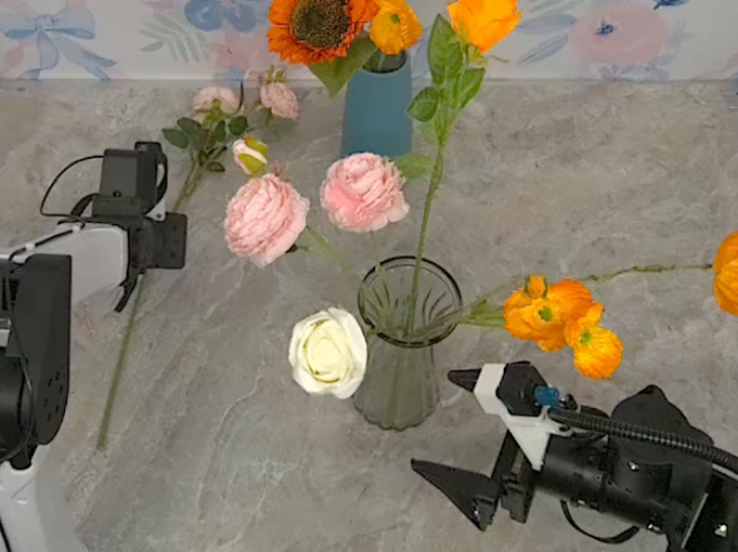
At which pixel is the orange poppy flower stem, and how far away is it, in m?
(398, 22), 0.736 m
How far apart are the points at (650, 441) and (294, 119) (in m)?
0.69
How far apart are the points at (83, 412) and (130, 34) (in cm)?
55.4
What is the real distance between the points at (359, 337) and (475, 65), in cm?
32.5
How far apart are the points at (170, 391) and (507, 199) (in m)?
0.51
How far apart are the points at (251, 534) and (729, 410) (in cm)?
55.1
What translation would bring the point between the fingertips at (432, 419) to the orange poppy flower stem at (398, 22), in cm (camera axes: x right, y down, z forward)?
-3.2, -36.3, -0.3
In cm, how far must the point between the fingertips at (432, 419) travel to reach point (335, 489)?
18.9
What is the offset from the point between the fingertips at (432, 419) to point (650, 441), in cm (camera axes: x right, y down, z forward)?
14.0, -3.0, -14.7
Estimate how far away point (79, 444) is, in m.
0.89
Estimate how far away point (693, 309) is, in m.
1.00
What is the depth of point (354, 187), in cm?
69.1
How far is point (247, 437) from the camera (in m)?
0.89
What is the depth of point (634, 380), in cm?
93.8
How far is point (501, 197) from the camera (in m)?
1.11
